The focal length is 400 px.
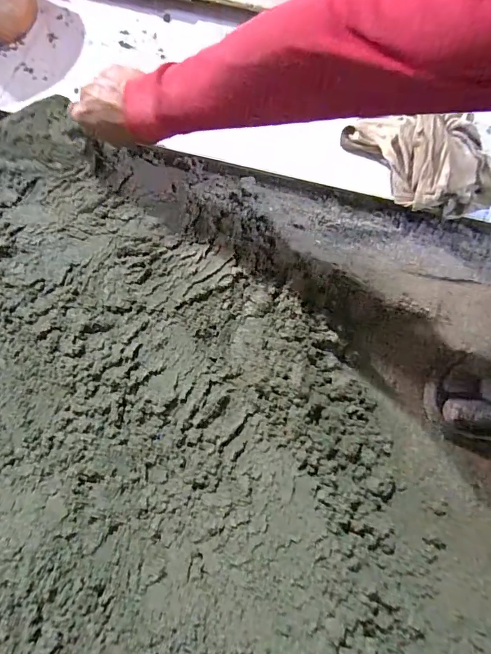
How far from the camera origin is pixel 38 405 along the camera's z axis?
431mm

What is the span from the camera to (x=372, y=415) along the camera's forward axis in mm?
486

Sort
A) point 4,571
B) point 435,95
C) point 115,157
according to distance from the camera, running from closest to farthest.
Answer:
point 435,95 < point 4,571 < point 115,157

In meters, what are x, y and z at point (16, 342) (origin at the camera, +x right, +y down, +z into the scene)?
(-0.269, 0.015, 0.443)

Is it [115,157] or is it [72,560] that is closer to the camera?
[72,560]

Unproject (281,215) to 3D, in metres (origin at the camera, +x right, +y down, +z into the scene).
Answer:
(0.046, -0.157, 0.544)

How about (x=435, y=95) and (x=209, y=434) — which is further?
(x=209, y=434)

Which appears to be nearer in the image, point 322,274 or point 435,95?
point 435,95

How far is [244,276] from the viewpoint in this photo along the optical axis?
0.492 m

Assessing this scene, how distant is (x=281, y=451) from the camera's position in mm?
433

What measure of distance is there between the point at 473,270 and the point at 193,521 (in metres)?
0.464

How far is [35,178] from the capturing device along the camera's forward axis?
0.509 meters

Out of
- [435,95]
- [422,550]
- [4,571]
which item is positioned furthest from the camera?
[422,550]

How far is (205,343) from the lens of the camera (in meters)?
0.457

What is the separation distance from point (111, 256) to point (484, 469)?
494 millimetres

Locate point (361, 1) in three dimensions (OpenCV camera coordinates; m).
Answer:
(0.073, -0.212, 0.252)

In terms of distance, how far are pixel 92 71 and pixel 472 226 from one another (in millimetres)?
592

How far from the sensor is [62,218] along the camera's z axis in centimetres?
49.3

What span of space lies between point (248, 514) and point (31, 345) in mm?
298

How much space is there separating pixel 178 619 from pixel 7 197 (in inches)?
20.74

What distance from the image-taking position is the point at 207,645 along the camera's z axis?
15.51 inches

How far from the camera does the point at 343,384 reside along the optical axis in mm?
465

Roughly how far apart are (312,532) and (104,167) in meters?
0.502
